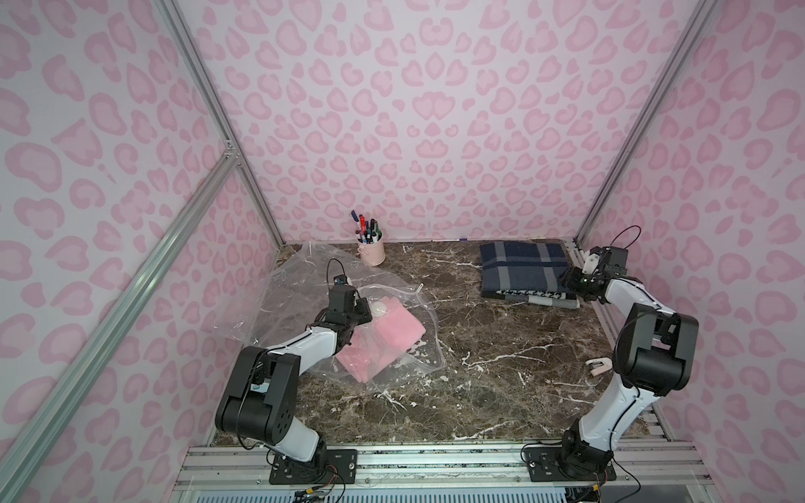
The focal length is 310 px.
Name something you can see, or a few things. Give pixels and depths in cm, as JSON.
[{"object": "houndstooth black white blanket", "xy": [550, 294], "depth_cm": 101.2}, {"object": "grey black checked blanket", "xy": [568, 304], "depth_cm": 101.0}, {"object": "clear plastic vacuum bag", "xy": [399, 340], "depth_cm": 95.7}, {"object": "navy blue plaid blanket", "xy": [536, 265], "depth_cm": 103.7}, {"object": "pink fleece blanket", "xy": [393, 330], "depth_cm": 97.3}, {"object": "blue capped pen", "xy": [353, 213], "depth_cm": 108.8}]
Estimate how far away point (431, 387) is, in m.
0.874
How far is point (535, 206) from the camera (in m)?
1.157
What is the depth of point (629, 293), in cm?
62.6
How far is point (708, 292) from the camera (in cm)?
74.4
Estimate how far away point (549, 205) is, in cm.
114.8
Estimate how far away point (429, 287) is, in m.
1.094
